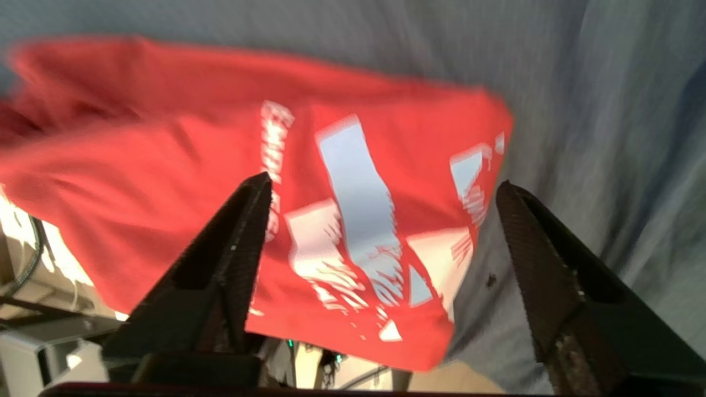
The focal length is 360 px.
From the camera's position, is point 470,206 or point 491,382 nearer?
point 470,206

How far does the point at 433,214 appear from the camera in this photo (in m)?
0.140

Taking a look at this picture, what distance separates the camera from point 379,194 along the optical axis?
14.3 centimetres

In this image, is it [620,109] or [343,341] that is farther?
[343,341]

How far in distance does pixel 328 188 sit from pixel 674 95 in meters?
0.132

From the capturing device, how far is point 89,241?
0.184m

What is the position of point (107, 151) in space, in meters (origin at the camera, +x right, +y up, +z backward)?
(-0.118, 0.024, -0.171)

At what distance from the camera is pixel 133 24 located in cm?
17.4

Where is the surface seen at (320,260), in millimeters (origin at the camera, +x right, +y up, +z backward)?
(-14, -25, -156)

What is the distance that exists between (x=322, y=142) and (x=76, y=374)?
415 mm

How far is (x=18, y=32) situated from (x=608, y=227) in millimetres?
309

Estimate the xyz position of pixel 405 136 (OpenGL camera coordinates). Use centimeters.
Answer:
(2.0, 2.5, -13.6)

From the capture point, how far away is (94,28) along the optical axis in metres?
0.179

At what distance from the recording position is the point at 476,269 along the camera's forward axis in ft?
0.617

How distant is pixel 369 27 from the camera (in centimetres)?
14.8

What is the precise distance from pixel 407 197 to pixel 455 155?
0.025m

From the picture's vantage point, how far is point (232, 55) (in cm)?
16.7

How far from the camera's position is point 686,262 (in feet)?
0.488

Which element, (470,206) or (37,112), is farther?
(37,112)

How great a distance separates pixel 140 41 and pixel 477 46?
160 millimetres

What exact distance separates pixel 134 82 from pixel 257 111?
8.1 cm
